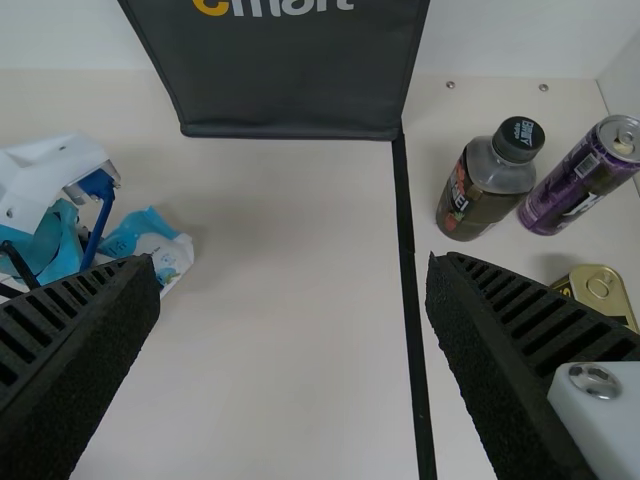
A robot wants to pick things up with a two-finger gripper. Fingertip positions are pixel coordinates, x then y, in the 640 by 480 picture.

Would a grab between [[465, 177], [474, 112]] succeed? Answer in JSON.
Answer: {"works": false, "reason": "slips"}

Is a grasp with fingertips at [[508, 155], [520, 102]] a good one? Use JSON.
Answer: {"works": false, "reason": "finger_hits_object"}

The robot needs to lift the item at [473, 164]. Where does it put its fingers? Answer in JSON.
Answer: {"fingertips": [[474, 131], [546, 157]]}

